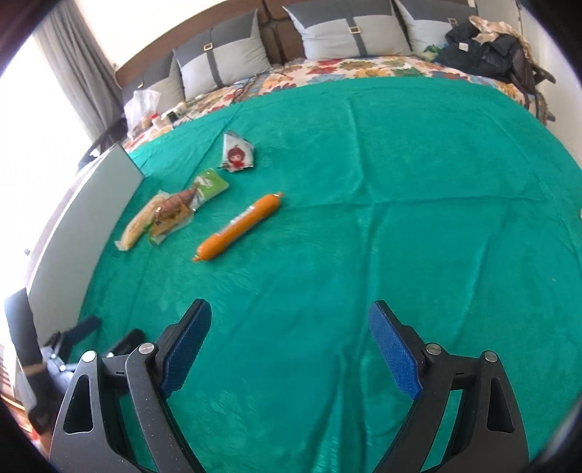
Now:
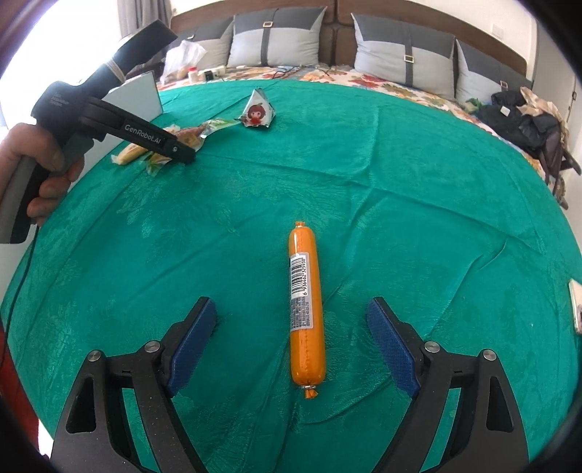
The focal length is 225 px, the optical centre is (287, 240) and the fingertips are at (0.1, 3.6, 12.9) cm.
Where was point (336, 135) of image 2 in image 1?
[321, 151]
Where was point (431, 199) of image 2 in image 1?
[433, 192]
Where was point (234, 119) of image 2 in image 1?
[217, 168]
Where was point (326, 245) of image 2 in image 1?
[349, 281]
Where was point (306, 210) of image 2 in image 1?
[320, 251]
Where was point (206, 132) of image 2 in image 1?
[196, 201]
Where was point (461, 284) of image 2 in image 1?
[479, 270]
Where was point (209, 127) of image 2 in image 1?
[198, 194]
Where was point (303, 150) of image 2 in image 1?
[296, 182]
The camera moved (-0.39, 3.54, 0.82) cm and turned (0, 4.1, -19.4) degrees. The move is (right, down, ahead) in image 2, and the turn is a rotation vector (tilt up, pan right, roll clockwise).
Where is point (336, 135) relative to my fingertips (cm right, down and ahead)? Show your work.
In image 1: (321, 151)
Lens distortion: too large to triangulate
Depth by eye ≈ 23.3 cm
Right of the camera ≈ 5.5 cm
Down from the camera ≈ -12.0 cm
From the fingertips = (right, down, depth) - fingertips = (5.5, -12.0, 23.3) - (0.1, 3.6, 12.9) = (5.4, -15.6, 10.4) cm
Would the fingertips close on that exact spot? no
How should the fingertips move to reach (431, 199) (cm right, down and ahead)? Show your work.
In image 1: (433, 192)
Lens distortion: too large to triangulate
Depth by eye ≈ 16.6 cm
Right of the camera ≈ 12.6 cm
Down from the camera ≈ -3.6 cm
From the fingertips = (right, down, depth) - fingertips = (12.6, -3.6, 16.6) - (0.1, 3.6, 12.9) = (12.5, -7.2, 3.7) cm
Would the fingertips close on that exact spot? no
